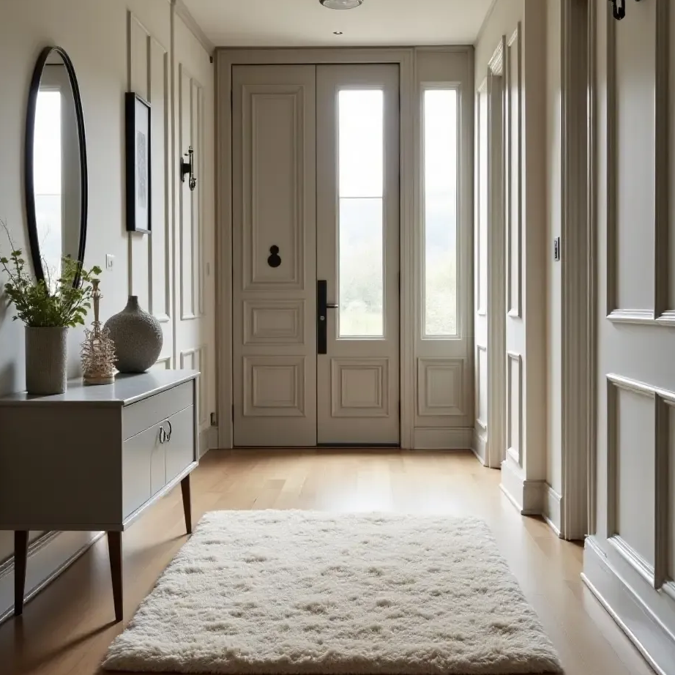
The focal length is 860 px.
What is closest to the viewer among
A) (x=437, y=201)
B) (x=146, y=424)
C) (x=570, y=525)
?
(x=146, y=424)

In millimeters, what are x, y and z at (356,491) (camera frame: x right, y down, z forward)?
(96, 794, 4413)

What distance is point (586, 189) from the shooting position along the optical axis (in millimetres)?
3457

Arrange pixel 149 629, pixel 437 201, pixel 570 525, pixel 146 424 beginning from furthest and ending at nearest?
1. pixel 437 201
2. pixel 570 525
3. pixel 146 424
4. pixel 149 629

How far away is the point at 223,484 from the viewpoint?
459 centimetres

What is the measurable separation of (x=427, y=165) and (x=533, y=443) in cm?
245

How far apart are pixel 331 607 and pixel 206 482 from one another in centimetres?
215

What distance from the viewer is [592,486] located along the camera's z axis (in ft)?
9.67

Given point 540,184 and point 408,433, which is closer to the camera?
point 540,184

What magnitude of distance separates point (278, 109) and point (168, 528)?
3174 mm

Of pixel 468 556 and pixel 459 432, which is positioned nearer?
pixel 468 556

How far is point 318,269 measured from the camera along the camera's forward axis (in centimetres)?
580

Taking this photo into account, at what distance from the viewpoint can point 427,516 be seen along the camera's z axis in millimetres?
3818

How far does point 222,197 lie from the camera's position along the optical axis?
5772mm

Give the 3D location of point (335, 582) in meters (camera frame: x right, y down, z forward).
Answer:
(-0.01, 0.82, 2.85)

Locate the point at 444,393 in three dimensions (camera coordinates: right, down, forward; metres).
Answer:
(0.72, 0.38, 5.81)

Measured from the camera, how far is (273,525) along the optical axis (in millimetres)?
3637

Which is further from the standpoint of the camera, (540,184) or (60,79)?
(540,184)

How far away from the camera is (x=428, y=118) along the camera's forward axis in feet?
18.9

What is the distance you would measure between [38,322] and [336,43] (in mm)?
3677

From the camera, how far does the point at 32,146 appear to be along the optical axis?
9.30 ft

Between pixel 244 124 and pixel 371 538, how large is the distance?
333cm

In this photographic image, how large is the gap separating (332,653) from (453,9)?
3.98 meters
